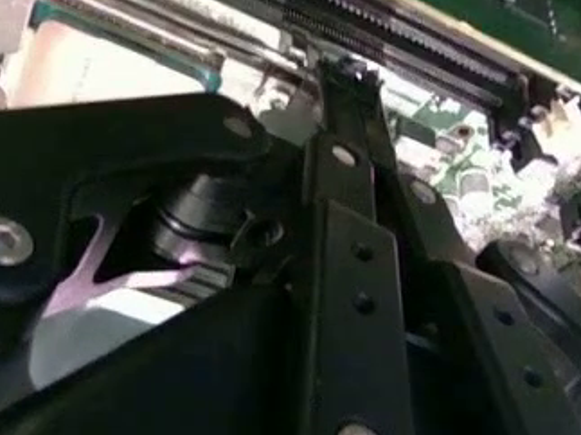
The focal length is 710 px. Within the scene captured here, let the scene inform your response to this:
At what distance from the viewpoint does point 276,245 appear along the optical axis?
103mm

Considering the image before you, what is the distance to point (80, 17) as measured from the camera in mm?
147

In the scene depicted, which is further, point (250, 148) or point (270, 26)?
point (270, 26)

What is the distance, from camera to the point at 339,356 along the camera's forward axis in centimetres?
7.5

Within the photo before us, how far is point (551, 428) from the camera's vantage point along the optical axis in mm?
79

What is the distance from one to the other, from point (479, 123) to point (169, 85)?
72mm

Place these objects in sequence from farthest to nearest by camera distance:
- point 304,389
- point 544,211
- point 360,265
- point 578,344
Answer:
point 544,211 > point 578,344 > point 360,265 > point 304,389

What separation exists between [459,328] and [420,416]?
0.01 meters

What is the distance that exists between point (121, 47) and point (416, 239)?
0.08 m

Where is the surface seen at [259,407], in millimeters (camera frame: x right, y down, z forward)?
(-3, 19, 73)

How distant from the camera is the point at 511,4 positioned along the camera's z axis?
0.372 ft

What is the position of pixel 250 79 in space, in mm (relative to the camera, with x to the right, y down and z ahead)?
(-9, -30, 155)

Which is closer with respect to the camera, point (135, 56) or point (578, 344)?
point (578, 344)

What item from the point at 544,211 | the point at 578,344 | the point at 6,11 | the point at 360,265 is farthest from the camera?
the point at 544,211

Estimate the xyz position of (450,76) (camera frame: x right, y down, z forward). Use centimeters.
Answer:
(3.4, -3.0, 14.9)

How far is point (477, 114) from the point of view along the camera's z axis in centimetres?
16.5

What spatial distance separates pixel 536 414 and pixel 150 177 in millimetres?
56

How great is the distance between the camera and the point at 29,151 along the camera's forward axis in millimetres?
85

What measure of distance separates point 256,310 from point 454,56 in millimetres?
88

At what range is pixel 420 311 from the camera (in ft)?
0.34

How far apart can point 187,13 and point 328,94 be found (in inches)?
1.36

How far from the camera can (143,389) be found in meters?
0.07
